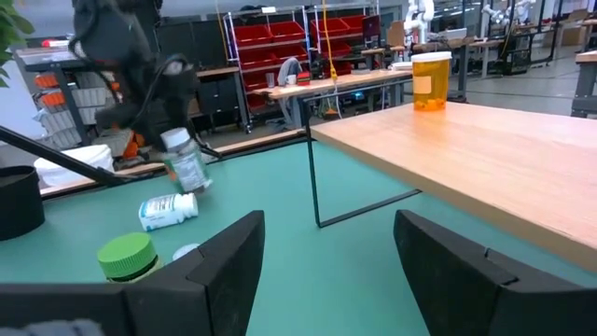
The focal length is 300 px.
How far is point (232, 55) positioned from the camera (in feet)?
12.120

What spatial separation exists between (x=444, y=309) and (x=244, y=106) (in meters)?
3.757

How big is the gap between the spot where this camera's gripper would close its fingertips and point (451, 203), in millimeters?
116

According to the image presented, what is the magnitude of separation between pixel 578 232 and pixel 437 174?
3.36 inches

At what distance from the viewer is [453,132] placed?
0.947 feet

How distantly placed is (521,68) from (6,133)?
19.681ft

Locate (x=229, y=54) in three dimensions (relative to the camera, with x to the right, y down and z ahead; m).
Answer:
(-0.869, -1.413, 3.688)

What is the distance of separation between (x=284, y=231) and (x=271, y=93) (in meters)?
2.283

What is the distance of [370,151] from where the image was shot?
26.9 cm

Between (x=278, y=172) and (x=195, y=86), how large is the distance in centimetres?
24.5

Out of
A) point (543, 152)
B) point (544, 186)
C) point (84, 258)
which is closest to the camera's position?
point (544, 186)

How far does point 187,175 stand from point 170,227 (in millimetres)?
87

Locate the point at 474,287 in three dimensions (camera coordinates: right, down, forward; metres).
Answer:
(0.037, 0.025, 0.064)

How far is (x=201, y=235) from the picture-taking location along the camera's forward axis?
0.449 metres

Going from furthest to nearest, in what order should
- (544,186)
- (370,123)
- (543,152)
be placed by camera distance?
(370,123) → (543,152) → (544,186)

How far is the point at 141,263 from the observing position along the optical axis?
0.262 m

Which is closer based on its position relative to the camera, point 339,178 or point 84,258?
point 84,258

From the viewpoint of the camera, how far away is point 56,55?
2.123m

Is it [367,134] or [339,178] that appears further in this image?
[339,178]

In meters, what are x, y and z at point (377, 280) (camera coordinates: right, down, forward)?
(0.084, 0.119, 0.325)

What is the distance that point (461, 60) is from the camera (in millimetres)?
3399

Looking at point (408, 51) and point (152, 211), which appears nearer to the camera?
point (152, 211)

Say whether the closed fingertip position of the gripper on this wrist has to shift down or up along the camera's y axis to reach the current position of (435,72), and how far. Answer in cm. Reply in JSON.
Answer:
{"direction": "up", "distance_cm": 13.5}

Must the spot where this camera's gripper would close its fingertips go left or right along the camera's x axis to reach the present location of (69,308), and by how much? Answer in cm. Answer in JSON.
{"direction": "left", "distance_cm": 3.8}

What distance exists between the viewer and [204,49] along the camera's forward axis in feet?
11.958

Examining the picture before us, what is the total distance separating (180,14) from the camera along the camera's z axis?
3760mm

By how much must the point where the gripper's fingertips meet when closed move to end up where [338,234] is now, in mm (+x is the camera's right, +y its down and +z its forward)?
(42, 70, 302)
